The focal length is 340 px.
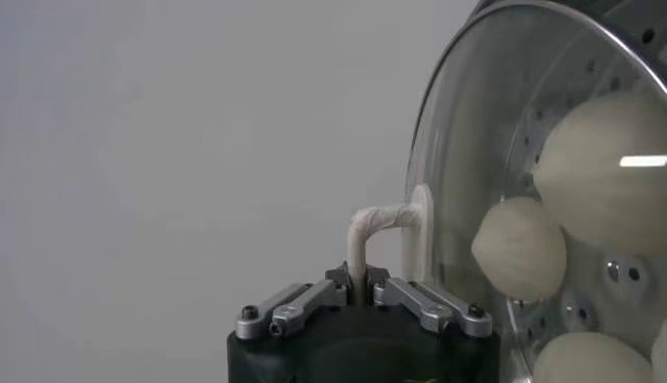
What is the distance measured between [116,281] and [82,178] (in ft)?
0.51

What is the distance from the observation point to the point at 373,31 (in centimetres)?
50.3

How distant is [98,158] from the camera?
0.48 m

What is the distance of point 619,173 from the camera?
14.3 centimetres

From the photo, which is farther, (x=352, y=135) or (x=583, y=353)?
(x=352, y=135)

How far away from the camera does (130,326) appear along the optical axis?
49.6cm

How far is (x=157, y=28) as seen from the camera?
0.47 m

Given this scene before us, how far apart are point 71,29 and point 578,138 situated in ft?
1.96

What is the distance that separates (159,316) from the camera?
49.8cm

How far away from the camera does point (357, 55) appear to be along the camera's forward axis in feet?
1.65

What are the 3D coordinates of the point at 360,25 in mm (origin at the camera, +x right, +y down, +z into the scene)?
(37, -246, 501)

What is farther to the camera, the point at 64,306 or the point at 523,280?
the point at 64,306

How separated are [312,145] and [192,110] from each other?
177 mm

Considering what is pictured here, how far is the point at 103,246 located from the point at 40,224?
91 mm

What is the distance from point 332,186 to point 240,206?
0.453ft

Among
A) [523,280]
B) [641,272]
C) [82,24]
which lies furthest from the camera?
[82,24]

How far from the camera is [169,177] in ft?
1.60

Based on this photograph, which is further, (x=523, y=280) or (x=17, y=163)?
(x=17, y=163)

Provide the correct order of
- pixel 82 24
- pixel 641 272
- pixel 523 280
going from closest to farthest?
pixel 641 272
pixel 523 280
pixel 82 24

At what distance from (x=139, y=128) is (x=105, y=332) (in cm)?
30.0

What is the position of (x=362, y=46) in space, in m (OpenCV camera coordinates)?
(0.040, -0.216, 0.503)

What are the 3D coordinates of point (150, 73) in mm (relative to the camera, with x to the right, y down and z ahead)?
(-258, -167, 476)

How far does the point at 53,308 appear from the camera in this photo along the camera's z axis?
488mm
